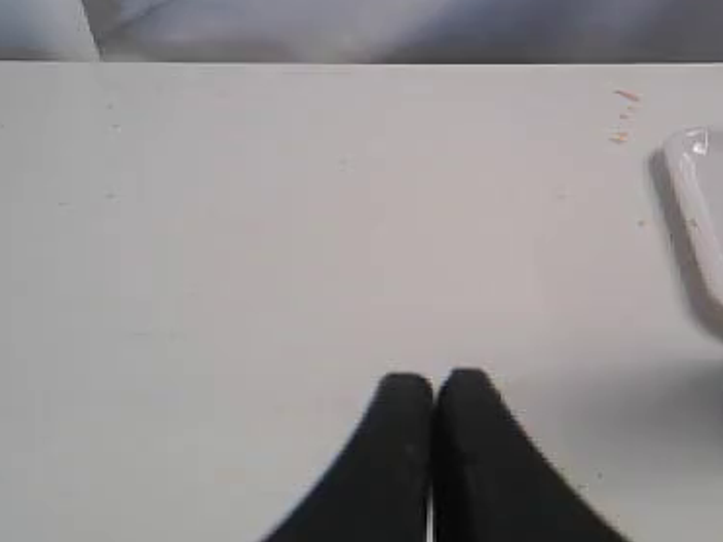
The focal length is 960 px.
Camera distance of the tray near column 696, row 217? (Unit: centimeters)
48.5 cm
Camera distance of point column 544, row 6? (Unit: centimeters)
78.1 cm
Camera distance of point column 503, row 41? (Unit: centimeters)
80.0 cm
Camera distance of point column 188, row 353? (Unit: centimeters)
43.2 cm
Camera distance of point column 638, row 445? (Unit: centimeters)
36.7 cm
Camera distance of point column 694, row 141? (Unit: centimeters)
55.2 cm
